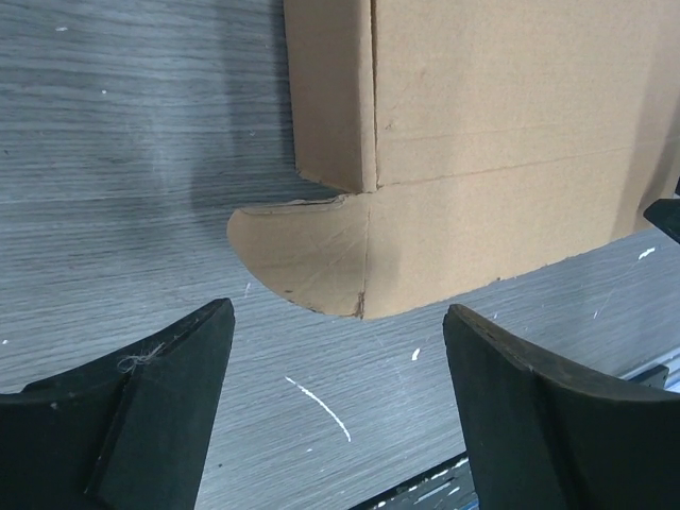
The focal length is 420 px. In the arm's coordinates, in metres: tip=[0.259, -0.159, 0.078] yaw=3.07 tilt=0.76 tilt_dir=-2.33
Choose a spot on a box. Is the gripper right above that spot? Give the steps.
Box: pixel (494, 137)
Going straight down, the gripper lands at: (314, 290)
Offset right in the image ≈ 0.078 m
Offset up in the image ≈ 0.057 m
Image right, in the arm's axes = (cos(yaw), sin(yaw)) = (cos(3.07), sin(3.07)) = (-0.997, 0.072)
Image up, in the arm's axes = (-sin(yaw), cos(yaw)) = (-0.072, -0.997)
Move = offset right · image right + offset up · image up = 0.078 · (-0.997, 0.072) + 0.057 · (-0.072, -0.997) = (-0.082, -0.051) m
Target = tip + move = (0.259, -0.159) + (-0.082, -0.051) = (0.177, -0.210) m
Length of the move = √((-0.082)² + (-0.051)²) = 0.097 m
Lined up (within 0.02 m)? 0.097 ≥ 0.02, so no
